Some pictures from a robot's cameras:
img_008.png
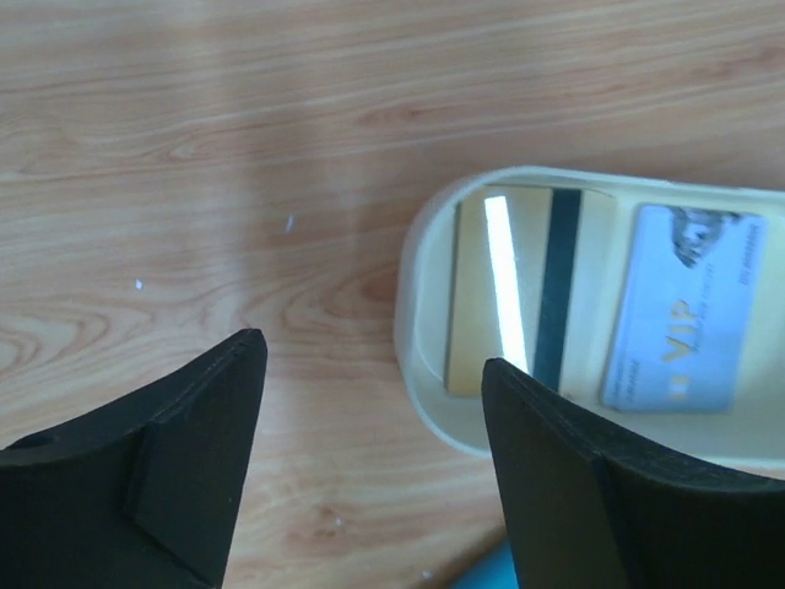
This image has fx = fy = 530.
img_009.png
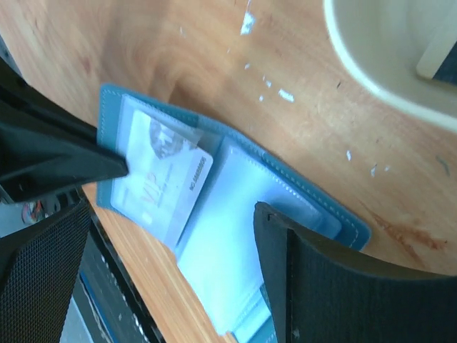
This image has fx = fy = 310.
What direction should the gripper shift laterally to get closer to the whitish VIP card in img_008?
Right.
